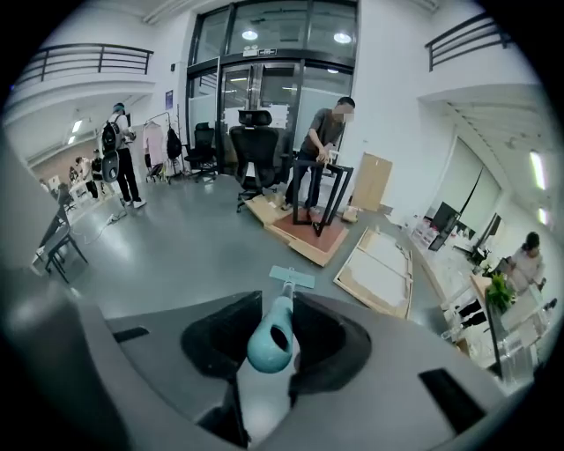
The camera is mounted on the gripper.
Looking at this photo, would you say the spot at (365,226) is nearer to the camera than the spot at (233,138)?
no
Does the spot at (352,219) lie beyond 1 m of the camera?
yes
Give the depth of the person @ (322,142) relative to the camera. Give it in m. Just the number.
1.29
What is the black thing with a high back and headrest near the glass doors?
It is an office chair.
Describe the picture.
A fisheye view from a gripper holding a teal-handled tool shows a bright indoor space with a grey floor, where a man stands over a black frame near glass doors, with flat panels, office chairs and other people around.
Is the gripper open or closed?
The gripper looks closed around a teal handle.
